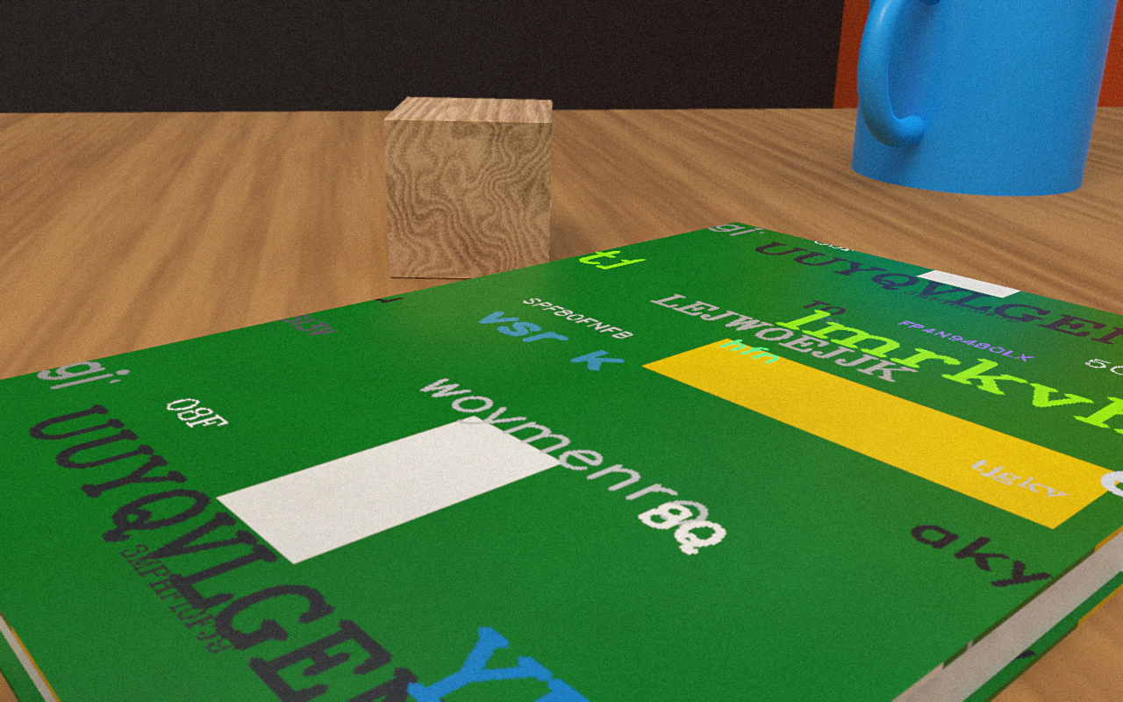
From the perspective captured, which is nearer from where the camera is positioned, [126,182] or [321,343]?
[321,343]

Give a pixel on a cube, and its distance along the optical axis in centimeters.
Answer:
[467, 186], 26.1 centimeters

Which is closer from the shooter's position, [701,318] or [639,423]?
[639,423]

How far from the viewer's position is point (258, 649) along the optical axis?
10.6 centimetres

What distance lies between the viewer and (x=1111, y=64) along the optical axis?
109.89 inches

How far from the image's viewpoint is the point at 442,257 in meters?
0.27

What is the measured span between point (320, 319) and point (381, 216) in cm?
13.8

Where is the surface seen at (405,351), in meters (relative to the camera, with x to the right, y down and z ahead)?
(-0.027, 0.000, 0.186)

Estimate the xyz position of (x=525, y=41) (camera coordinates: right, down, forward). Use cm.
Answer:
(-10.4, -88.3, 301.8)

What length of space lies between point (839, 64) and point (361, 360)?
3.71m

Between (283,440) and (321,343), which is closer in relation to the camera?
(283,440)

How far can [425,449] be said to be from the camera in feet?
0.49

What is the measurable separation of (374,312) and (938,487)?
11.1 cm

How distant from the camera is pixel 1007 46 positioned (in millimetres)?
366

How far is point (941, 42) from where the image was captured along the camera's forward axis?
0.38 meters

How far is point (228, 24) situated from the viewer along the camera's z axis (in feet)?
8.55

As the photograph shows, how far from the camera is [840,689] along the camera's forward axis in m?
0.10

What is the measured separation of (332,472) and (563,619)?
0.04 meters
